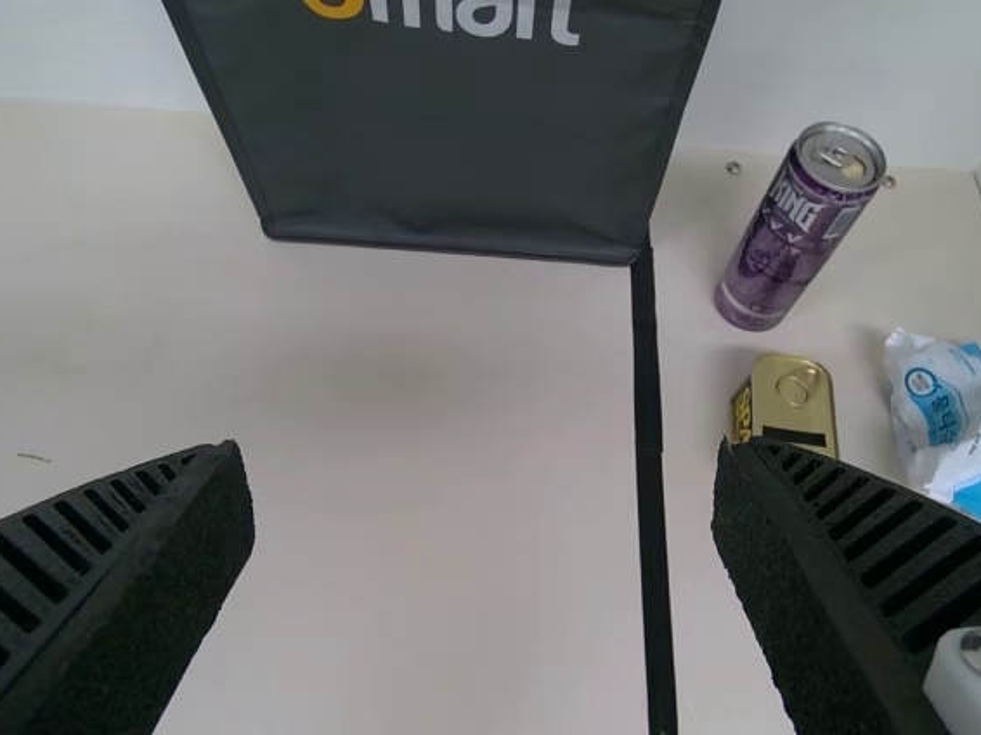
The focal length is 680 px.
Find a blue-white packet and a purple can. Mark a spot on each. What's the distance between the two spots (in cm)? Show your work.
Blue-white packet: pixel (964, 451), depth: about 41.9 cm
Purple can: pixel (829, 177), depth: about 39.2 cm
Difference across the image: about 18.7 cm
Depth difference = 41.9 - 39.2 = 2.7 cm
Distance = sqrt(difference across the image^2 + depth difference^2) = sqrt(18.7^2 + 2.7^2) = 18.9 cm
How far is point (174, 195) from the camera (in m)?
0.535
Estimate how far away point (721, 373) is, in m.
0.502
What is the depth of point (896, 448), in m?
0.487
